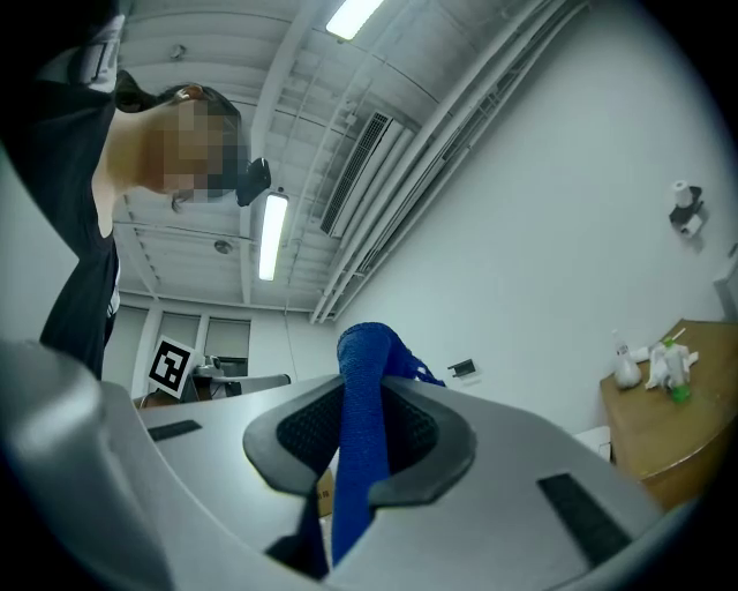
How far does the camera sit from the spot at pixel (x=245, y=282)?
roughly 2.27 m
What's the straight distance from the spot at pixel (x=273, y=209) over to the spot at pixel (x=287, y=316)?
roughly 2.27 m
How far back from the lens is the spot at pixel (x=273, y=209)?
roughly 1.41 m
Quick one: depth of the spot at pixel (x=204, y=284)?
roughly 2.27 m
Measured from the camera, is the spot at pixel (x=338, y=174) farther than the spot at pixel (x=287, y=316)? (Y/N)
N
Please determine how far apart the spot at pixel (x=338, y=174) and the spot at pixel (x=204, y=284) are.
roughly 2.69 m
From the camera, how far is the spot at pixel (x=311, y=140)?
roughly 1.24 m
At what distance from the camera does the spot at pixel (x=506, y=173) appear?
roughly 0.97 m
